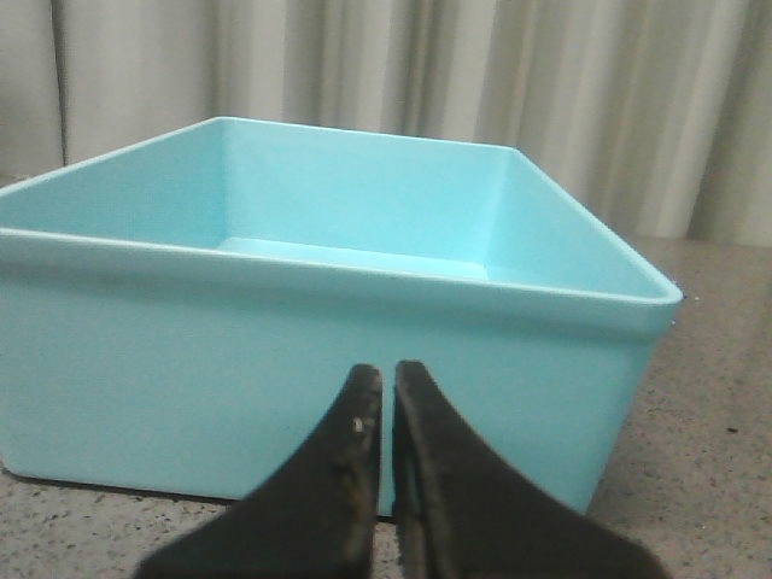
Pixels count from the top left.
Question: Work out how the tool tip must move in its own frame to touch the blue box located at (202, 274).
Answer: left: 5.7 cm, up: 0.3 cm, forward: 7.9 cm

